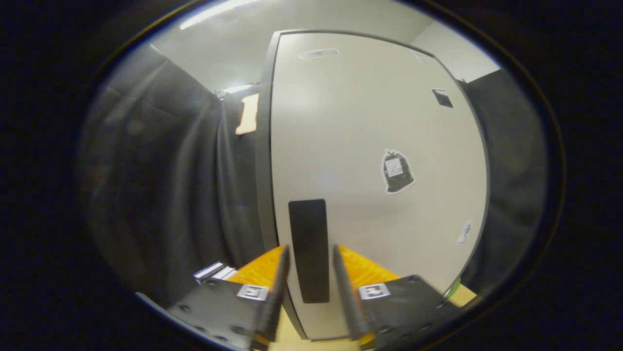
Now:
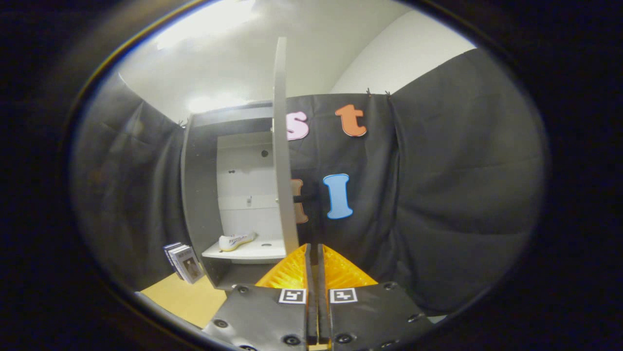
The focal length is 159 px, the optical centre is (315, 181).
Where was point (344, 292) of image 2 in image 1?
on the gripper
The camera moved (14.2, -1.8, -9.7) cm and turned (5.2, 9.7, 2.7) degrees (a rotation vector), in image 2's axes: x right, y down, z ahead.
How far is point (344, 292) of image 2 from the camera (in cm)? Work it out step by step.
In image 1: it moves with the camera, so can't triangulate
Depth by eye ≈ 6.1 cm
